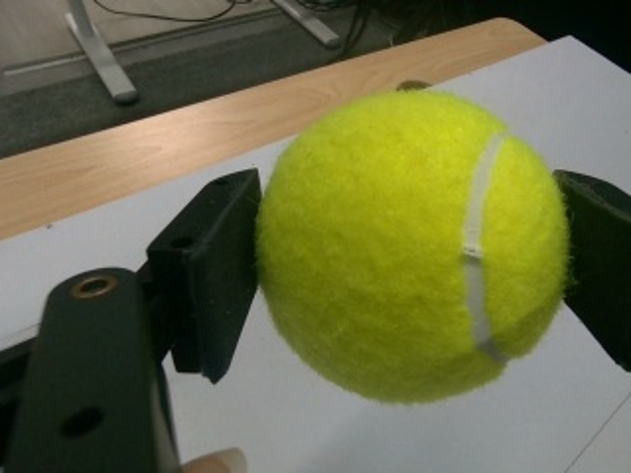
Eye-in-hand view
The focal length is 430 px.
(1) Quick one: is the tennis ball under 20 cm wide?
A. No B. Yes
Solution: B
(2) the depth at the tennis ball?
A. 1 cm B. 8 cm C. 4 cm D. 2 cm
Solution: B
